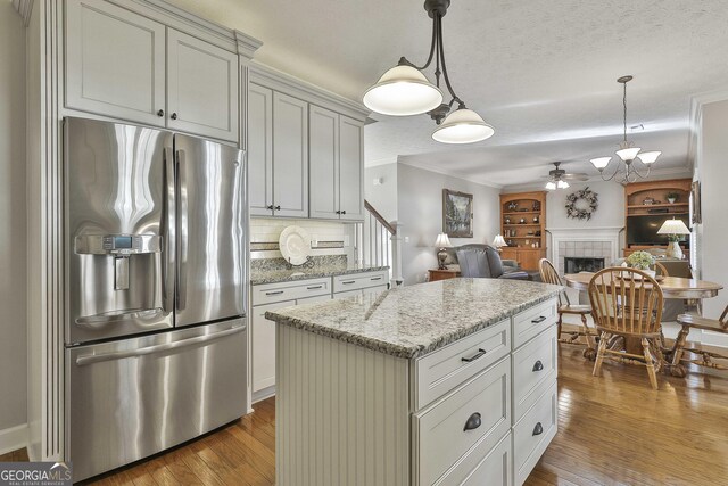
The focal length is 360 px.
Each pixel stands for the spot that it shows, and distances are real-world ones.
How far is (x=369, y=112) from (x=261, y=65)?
4.43 feet

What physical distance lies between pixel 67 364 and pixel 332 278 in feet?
5.98

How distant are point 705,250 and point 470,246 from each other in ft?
9.43

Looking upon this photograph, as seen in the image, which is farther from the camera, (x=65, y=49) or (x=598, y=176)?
(x=598, y=176)

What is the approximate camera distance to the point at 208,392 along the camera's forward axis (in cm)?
220

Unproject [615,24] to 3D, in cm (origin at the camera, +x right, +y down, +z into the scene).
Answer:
(173, -150, 248)

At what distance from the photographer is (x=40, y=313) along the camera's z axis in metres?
1.72

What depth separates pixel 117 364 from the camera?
6.01 feet

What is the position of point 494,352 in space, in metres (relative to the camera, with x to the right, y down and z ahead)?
(0.50, 0.42, 1.39)

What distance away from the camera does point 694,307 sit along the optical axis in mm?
5582

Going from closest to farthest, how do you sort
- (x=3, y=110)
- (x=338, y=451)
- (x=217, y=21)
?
(x=338, y=451)
(x=3, y=110)
(x=217, y=21)

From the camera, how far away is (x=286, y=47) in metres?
2.80

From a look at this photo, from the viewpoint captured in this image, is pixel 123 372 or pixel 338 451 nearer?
pixel 338 451

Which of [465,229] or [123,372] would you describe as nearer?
[123,372]

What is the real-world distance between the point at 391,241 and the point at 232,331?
3.34 meters

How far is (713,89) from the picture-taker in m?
3.62

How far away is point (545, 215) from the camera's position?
9562mm

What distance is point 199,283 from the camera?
2.13m

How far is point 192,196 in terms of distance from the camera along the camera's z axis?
208 centimetres

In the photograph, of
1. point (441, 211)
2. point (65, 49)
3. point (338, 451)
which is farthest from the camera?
point (441, 211)

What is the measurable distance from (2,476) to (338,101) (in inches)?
130

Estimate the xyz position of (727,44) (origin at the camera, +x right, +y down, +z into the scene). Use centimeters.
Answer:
(280, -153, 279)

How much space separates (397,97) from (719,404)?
10.2 feet
